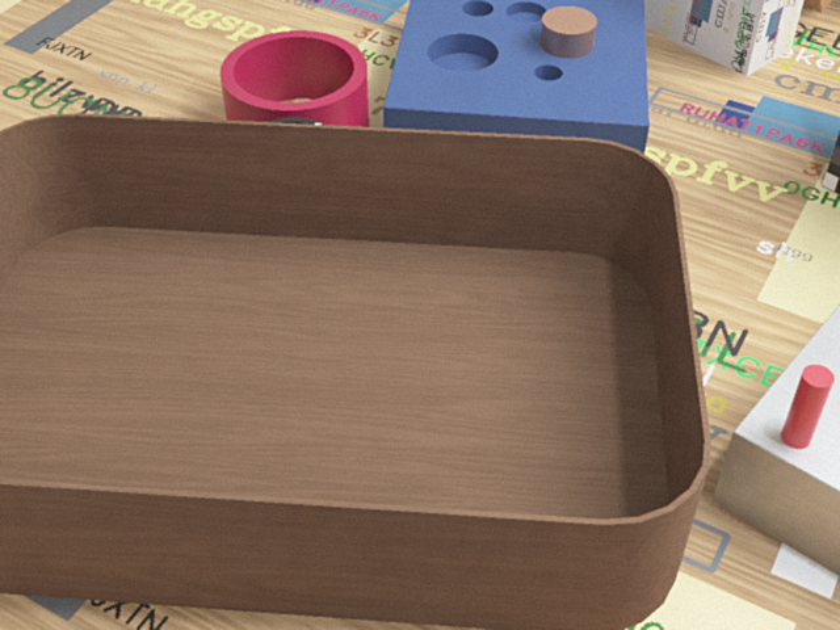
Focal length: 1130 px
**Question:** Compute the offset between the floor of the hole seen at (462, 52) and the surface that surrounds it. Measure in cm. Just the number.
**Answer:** 1.5

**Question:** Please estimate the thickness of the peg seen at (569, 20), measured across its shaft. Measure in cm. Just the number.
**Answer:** 3.6

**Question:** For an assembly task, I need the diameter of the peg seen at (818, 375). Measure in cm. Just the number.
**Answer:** 1.3

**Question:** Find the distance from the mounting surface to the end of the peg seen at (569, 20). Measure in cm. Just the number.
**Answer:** 1.8

